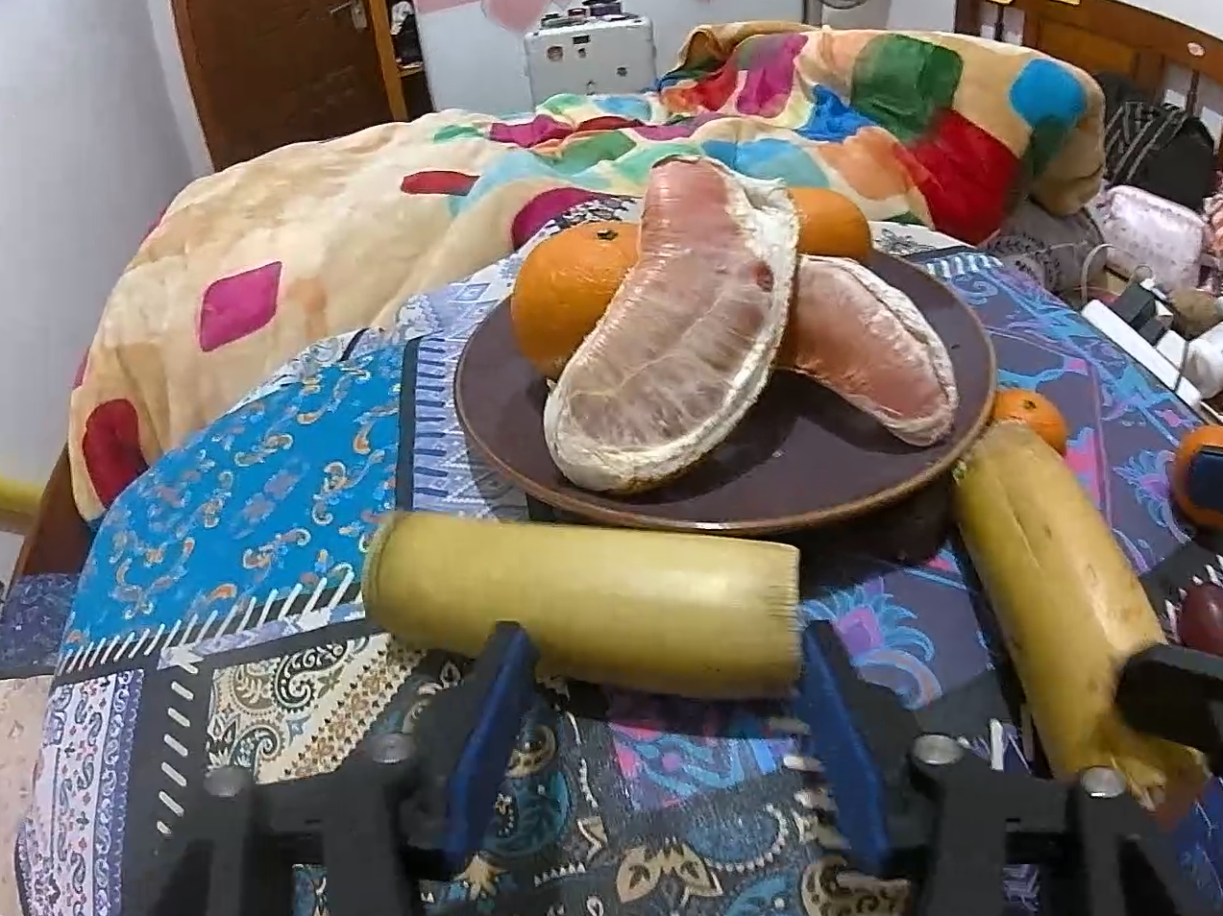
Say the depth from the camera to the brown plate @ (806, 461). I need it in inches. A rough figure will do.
7 inches

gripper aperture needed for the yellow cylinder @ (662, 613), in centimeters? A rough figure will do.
3 centimeters

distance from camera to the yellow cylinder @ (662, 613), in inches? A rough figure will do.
5 inches

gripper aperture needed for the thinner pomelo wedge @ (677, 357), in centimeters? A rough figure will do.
5 centimeters

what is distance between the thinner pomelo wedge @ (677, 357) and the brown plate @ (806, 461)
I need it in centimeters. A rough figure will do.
5 centimeters

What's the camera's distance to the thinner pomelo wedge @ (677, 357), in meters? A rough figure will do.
0.16 meters

